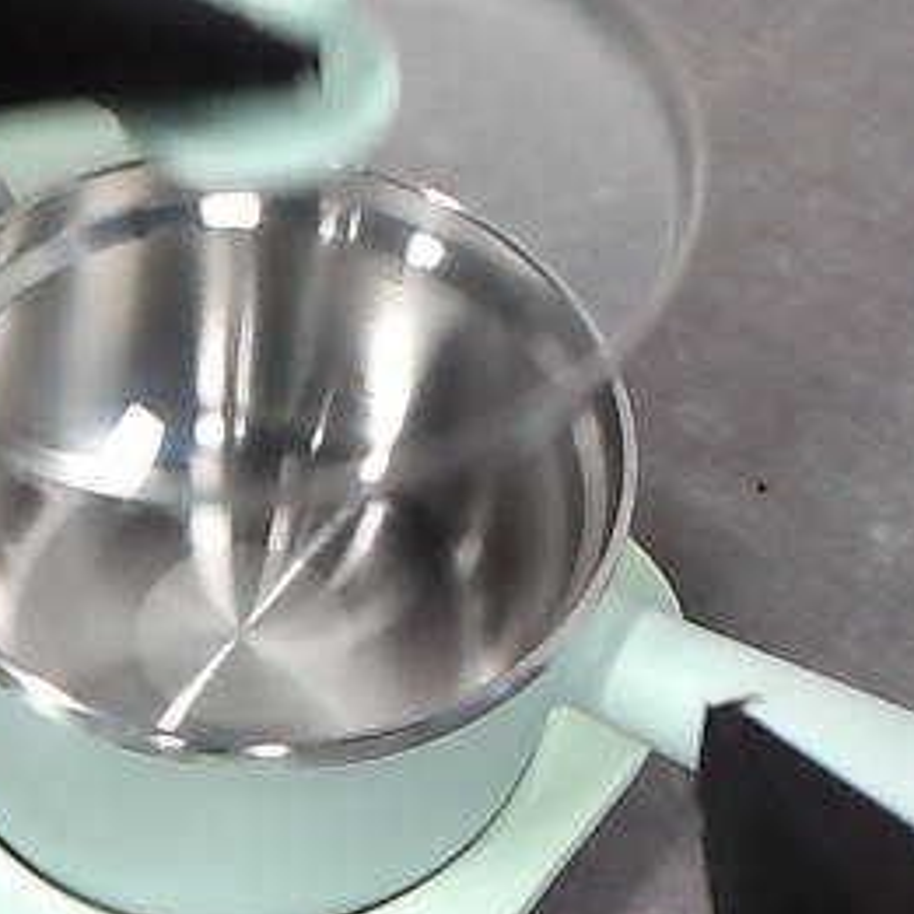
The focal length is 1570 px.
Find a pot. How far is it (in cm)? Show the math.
Position in the image: (264, 660)
Edge pixels: (383, 177), (459, 849)
Size in the image = √((459 − 383)² + (849 − 177)²) = 676 px
True size ≈ 15.0 cm
Distance = focal length × true size / size in the image = 1570 × 15.0 / 676 = 34.8 cm
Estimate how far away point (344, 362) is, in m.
0.38
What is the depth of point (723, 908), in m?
0.12
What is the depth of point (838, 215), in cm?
59.6
